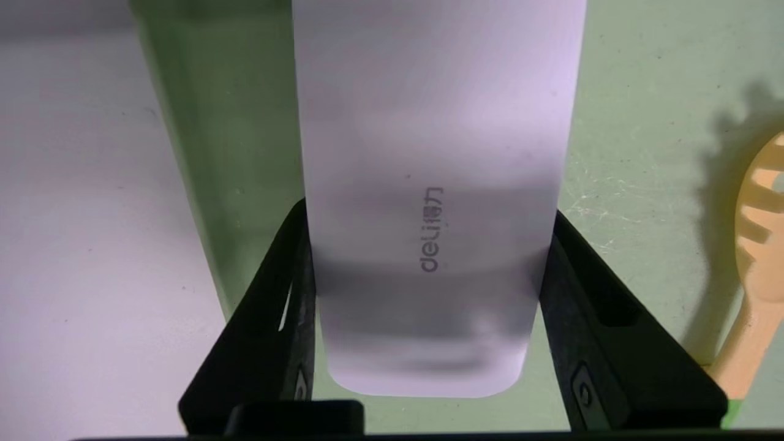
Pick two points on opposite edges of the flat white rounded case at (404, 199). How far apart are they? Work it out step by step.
Real span ≈ 6.3 cm
Opposite edges: (306, 199), (557, 199)
Span in pixels = 557 - 306 = 251 px
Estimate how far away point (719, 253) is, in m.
0.125
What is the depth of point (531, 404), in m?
0.156
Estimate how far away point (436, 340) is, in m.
0.118
